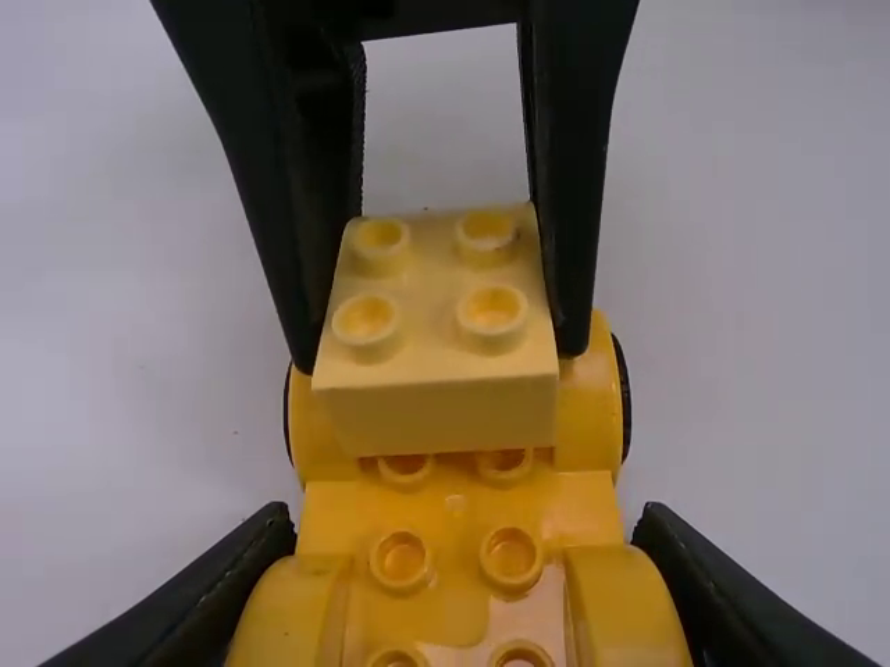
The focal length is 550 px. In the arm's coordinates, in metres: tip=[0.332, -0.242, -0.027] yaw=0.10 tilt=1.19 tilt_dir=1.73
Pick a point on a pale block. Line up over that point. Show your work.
Pale block: at (437, 406)
Going straight down, the gripper lands at: (459, 535)
Error right in the image ≈ 0.001 m
Error up in the image ≈ 0.006 m
Image right, in the arm's axes = (cos(yaw), sin(yaw)) = (cos(0.10), sin(0.10)) = (0.995, 0.100)
Image up, in the arm's axes = (-sin(yaw), cos(yaw)) = (-0.100, 0.995)
Move = error right · image right + error up · image up = 0.001 · (0.995, 0.100) + 0.006 · (-0.100, 0.995) = (0.000, 0.006) m
New position = tip + move = (0.332, -0.242) + (0.000, 0.006) = (0.332, -0.236) m
Distance to move = √(0.000² + 0.006²) = 0.006 m
Already lined up (within 0.02 m)? 0.006 < 0.02, so yes
